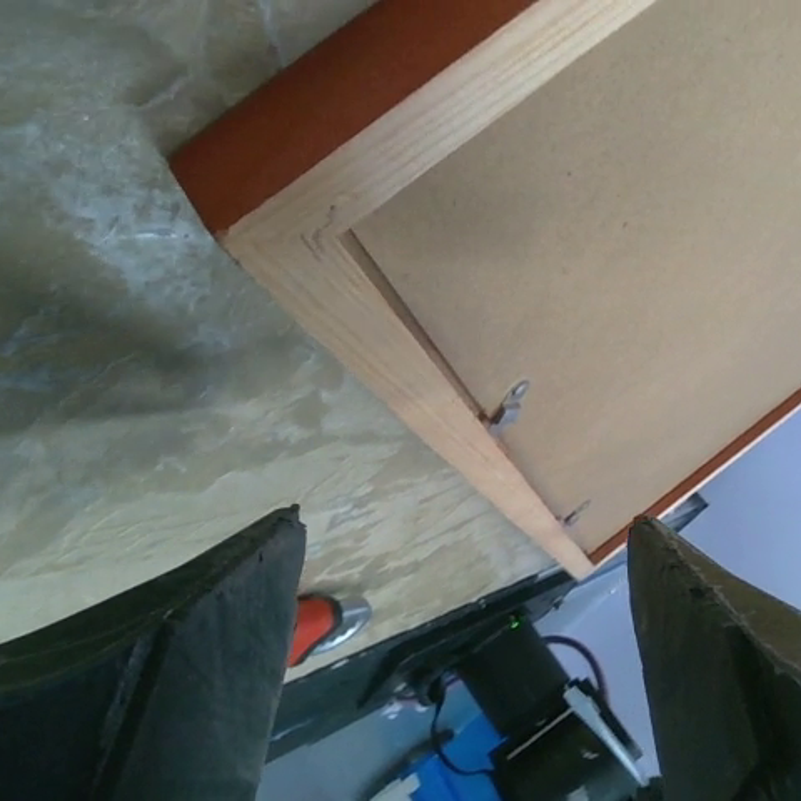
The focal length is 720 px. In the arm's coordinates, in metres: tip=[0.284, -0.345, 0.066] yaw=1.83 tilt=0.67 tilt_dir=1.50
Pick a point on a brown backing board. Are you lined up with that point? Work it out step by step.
Brown backing board: at (713, 204)
Where the gripper would land if lowered vertically: (387, 421)
Error right in the picture: about 0.107 m
Error up in the picture: about -0.001 m
Picture right, in the arm's axes = (cos(yaw), sin(yaw)) = (cos(1.83), sin(1.83)) = (-0.256, 0.967)
Picture up, in the arm's axes = (-sin(yaw), cos(yaw)) = (-0.967, -0.256)
Move = error right * picture right + error up * picture up = 0.107 * (-0.256, 0.967) + (-0.001) * (-0.967, -0.256) = (-0.026, 0.104) m
New position = tip + move = (0.284, -0.345) + (-0.026, 0.104) = (0.258, -0.241) m
Distance to move = sqrt((-0.026)^2 + 0.104^2) = 0.107 m
Lined up (within 0.02 m)? 0.107 >= 0.02, so no
